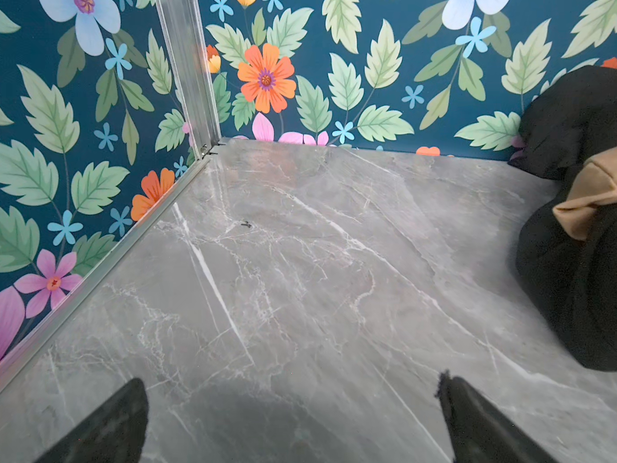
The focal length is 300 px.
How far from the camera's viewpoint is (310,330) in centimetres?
21.5

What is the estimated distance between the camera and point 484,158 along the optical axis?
1.379ft

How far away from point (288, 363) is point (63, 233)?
0.845 ft

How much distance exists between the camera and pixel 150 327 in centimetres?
21.6

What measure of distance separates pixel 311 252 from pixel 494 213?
0.197 m

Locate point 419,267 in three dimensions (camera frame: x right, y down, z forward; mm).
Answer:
(94, 28, 258)

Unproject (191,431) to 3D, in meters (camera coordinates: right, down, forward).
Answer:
(-0.066, 0.105, 0.168)

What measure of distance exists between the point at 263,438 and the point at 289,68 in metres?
0.396

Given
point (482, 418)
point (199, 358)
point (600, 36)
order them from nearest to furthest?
point (482, 418), point (199, 358), point (600, 36)

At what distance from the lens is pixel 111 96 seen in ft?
1.046

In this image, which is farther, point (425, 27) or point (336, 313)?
point (425, 27)

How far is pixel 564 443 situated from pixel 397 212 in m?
0.198

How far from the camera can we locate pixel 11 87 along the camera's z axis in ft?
0.754

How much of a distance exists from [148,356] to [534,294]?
0.938 ft

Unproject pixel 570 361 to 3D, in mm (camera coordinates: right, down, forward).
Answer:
(170, 78, 200)

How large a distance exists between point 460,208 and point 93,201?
391mm

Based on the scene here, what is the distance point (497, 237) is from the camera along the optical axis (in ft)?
0.935

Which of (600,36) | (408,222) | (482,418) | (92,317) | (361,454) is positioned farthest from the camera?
(600,36)

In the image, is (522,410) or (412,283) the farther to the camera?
(412,283)

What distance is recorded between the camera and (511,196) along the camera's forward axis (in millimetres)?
332

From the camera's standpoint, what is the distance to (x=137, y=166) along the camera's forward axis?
365 millimetres

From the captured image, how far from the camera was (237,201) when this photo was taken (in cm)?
32.7

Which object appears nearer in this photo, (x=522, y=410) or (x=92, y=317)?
(x=522, y=410)
